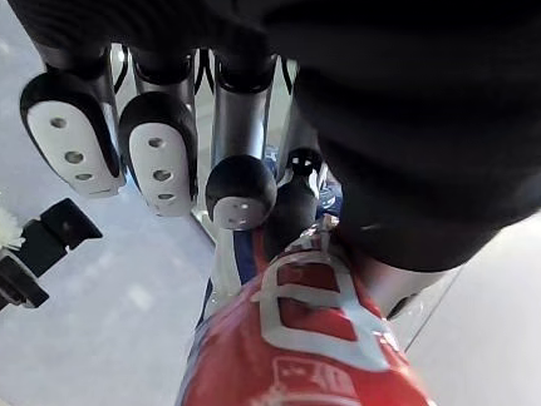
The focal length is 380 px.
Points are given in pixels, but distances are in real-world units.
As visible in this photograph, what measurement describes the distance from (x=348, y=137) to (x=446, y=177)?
18 millimetres

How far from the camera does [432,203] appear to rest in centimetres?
7.2

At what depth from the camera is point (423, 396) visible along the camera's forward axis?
6.3 centimetres

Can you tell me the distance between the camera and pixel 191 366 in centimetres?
7.1

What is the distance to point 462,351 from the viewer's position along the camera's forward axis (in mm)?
725

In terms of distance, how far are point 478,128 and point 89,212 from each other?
42.3 centimetres

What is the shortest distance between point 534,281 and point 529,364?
0.577ft

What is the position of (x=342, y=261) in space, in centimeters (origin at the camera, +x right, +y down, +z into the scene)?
(1.8, 1.5, 9.8)

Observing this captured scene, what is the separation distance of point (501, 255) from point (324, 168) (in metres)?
0.77

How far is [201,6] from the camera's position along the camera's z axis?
0.214ft

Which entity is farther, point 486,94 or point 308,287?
point 308,287

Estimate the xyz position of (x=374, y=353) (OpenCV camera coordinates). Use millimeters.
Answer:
(19, 27, 68)

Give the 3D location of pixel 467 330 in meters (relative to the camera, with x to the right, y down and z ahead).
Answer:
(0.373, 0.243, 0.734)

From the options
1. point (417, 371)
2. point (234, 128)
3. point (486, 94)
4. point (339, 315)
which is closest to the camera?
point (486, 94)

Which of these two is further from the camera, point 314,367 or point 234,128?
point 234,128

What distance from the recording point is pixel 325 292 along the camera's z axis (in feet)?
0.27

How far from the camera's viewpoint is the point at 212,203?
131mm

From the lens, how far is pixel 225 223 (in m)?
0.14

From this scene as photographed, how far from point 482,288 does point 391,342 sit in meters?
0.80

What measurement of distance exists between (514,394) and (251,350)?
962mm

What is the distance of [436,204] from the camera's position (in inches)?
2.83

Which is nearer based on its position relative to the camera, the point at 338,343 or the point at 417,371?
the point at 338,343

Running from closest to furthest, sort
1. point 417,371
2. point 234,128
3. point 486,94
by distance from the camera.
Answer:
point 486,94 → point 234,128 → point 417,371
